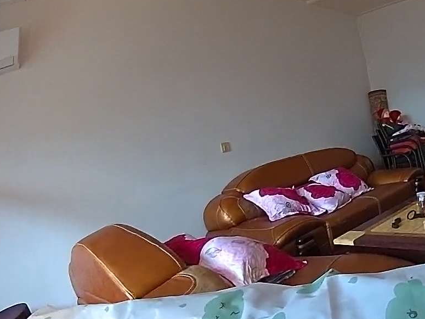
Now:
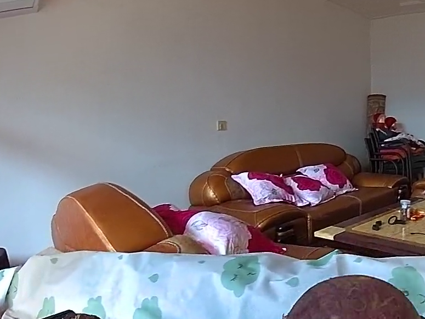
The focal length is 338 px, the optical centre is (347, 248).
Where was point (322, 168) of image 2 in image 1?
[334, 173]
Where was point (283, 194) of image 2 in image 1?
[297, 206]
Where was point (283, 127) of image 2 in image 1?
[288, 138]
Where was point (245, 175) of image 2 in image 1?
[256, 193]
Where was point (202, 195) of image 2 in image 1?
[217, 219]
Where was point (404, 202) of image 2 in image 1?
[421, 195]
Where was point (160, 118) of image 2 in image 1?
[162, 150]
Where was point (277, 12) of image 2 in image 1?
[261, 26]
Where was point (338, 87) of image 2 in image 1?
[337, 89]
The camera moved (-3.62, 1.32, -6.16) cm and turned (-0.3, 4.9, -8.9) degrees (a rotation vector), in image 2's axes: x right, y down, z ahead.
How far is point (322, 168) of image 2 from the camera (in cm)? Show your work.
Match in image 1: (334, 173)
Lens distortion: small
Corrected for the turn = (334, 173) rotated by (0.3, -4.9, 8.9) degrees = (317, 167)
Disparity in x = 317 - 322 = -5 px, too small to triangulate
Depth by eye ≈ 322.0 cm
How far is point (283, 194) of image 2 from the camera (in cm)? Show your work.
Match in image 1: (297, 206)
Lens distortion: small
Corrected for the turn = (297, 206) rotated by (0.3, -4.9, 8.9) degrees = (274, 194)
Disparity in x = 274 - 283 = -9 px, too small to triangulate
Depth by eye ≈ 250.9 cm
